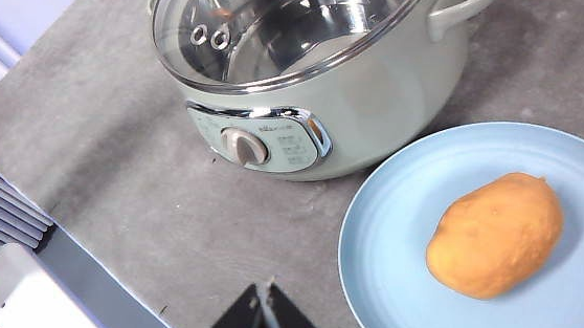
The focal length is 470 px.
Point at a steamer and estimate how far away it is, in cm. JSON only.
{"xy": [381, 91], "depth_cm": 32.8}
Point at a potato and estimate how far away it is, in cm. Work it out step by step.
Position in the image: (494, 235)
Opposite edges: (435, 277), (556, 196)
Size in pixels = sqrt((556 - 435)^2 + (277 - 196)^2) = 146 px
Physical size ≈ 8.9 cm
Depth = focal length * physical size / size in pixels = 470 * 8.9 / 146 = 28.7 cm
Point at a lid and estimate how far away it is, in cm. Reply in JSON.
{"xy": [264, 28], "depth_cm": 47.4}
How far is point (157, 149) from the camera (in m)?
0.535
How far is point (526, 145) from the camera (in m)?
0.350
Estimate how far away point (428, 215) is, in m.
0.364
